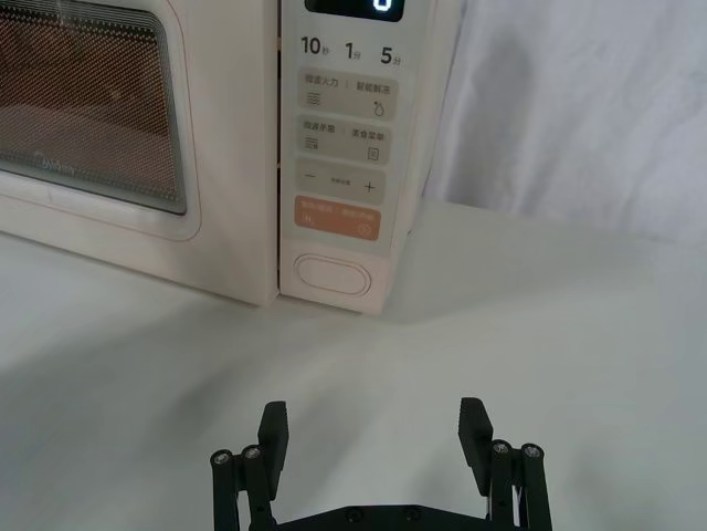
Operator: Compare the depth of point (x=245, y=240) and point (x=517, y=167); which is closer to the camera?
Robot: point (x=245, y=240)
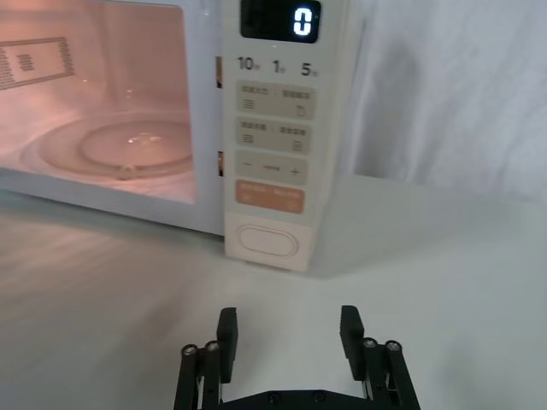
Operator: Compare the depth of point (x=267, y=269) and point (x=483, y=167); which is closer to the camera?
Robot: point (x=267, y=269)
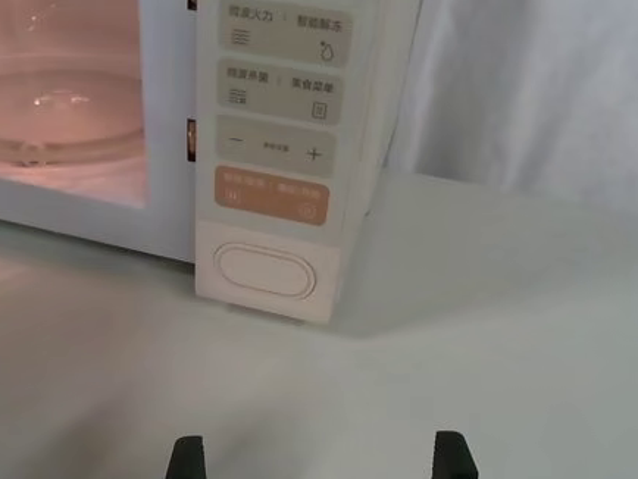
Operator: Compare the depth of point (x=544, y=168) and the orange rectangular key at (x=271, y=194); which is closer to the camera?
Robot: the orange rectangular key at (x=271, y=194)
